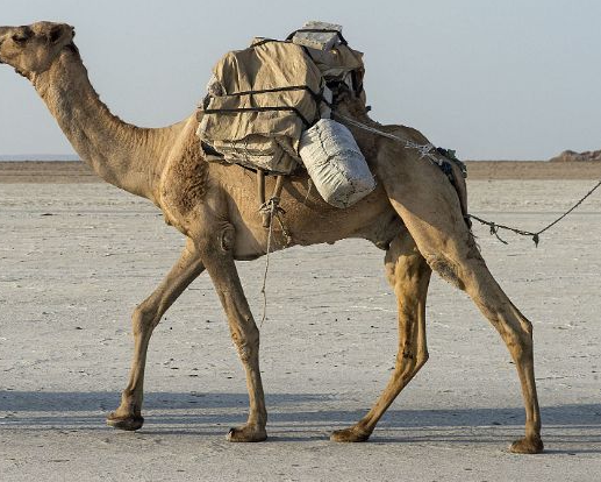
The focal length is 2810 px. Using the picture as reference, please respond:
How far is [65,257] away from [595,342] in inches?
626

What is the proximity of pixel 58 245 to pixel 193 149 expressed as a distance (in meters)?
26.2

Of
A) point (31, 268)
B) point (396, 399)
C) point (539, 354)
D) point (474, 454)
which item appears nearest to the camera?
point (474, 454)

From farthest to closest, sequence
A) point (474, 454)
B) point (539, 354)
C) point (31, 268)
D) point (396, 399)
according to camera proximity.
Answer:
1. point (31, 268)
2. point (539, 354)
3. point (396, 399)
4. point (474, 454)

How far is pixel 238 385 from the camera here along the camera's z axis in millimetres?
20613

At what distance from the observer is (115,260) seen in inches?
1518

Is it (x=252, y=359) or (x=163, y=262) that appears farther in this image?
(x=163, y=262)

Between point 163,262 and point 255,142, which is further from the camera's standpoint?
point 163,262

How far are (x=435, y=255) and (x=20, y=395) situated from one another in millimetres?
4453

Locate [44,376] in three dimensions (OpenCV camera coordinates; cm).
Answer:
(-192, 102, 2109)

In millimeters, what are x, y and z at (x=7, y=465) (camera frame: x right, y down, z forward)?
(-1608, 1228, 15428)

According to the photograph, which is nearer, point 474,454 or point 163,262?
point 474,454

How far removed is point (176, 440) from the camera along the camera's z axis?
16.9 metres

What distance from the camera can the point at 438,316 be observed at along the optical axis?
27.5 meters

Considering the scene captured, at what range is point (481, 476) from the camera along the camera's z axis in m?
15.0

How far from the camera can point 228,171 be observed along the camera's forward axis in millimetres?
17105

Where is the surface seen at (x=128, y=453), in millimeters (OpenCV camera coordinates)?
(-986, 1216, 16111)

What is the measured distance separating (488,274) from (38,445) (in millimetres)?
2817

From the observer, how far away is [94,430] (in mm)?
17484

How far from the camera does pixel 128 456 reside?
15931 millimetres

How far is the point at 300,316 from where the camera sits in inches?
1086

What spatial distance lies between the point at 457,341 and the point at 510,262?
44.2ft

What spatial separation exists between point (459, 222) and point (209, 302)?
13335 mm
